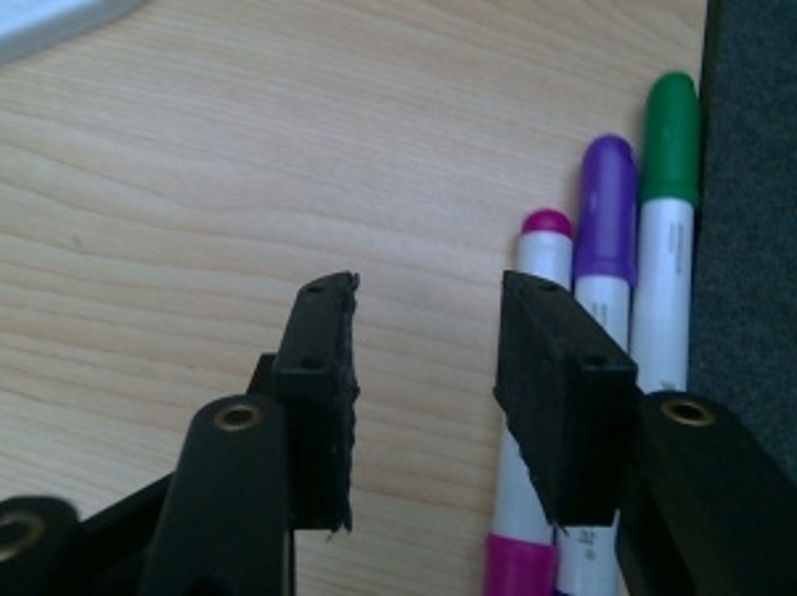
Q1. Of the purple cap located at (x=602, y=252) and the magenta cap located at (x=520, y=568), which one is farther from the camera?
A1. Probably the purple cap.

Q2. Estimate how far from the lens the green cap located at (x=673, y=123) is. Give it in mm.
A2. 174 millimetres or so.

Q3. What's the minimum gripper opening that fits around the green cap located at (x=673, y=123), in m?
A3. It's about 0.014 metres across.

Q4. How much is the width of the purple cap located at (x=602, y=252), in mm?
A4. About 15 millimetres.

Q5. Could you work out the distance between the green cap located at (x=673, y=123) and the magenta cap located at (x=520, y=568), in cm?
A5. My estimate is 13.4 centimetres.

